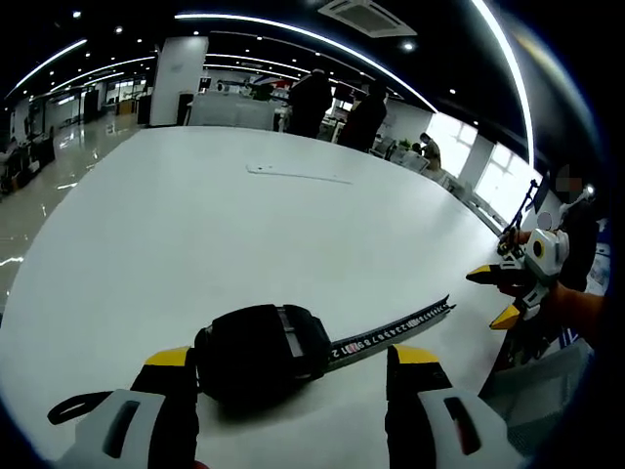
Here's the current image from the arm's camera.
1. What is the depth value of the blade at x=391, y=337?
Approx. 198mm.
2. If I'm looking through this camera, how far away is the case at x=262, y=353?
Approx. 79mm.
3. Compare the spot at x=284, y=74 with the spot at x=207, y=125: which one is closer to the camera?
The spot at x=207, y=125.
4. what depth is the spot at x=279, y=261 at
Approx. 255mm.
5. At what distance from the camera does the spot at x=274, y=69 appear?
Approx. 4561mm.
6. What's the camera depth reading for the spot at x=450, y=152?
Approx. 4209mm.
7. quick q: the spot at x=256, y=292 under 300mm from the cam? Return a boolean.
True
